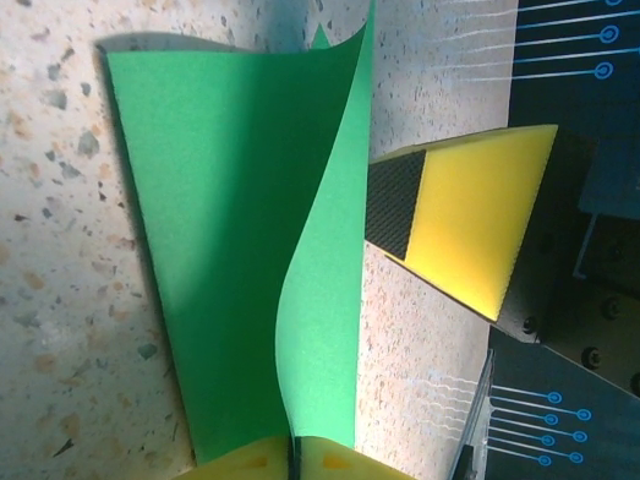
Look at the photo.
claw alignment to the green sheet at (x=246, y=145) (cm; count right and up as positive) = [-1.0, 5.6]
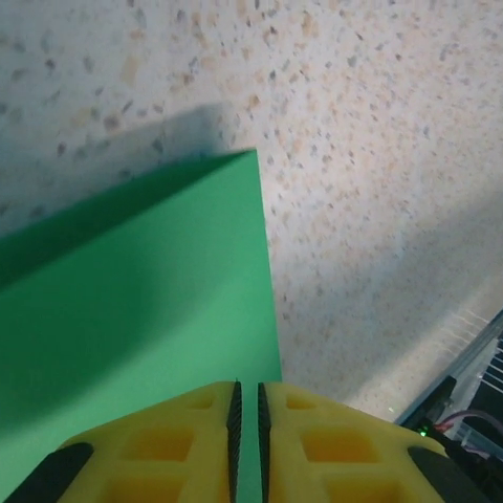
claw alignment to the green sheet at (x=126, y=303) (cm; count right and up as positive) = [-2.8, 2.1]
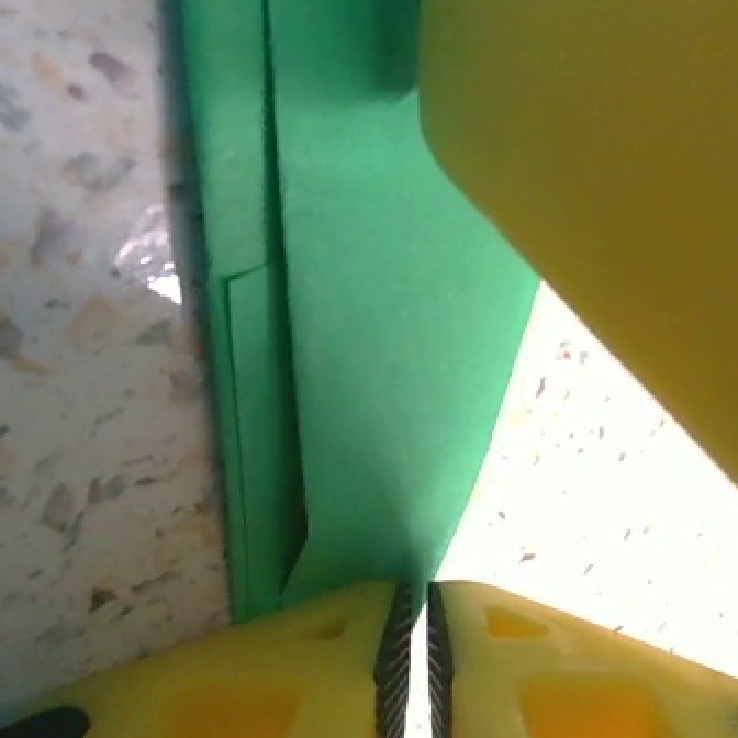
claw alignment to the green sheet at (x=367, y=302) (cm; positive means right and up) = [-0.4, 4.1]
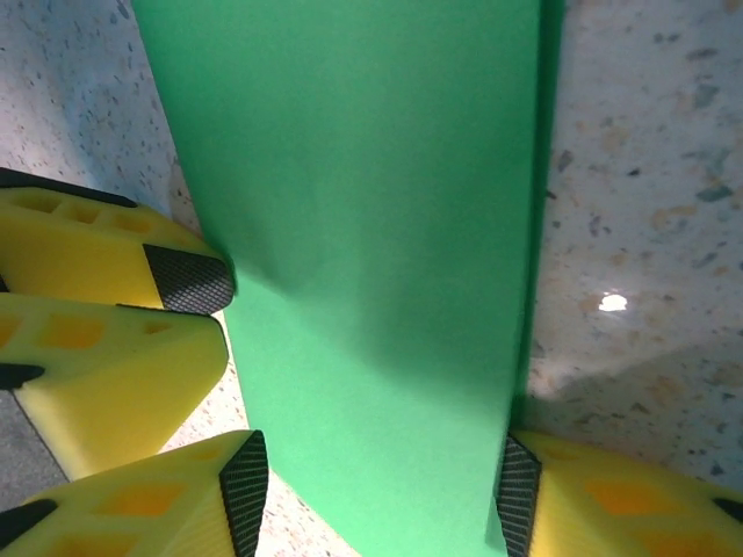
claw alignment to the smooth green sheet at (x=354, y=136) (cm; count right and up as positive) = [-0.5, 6.0]
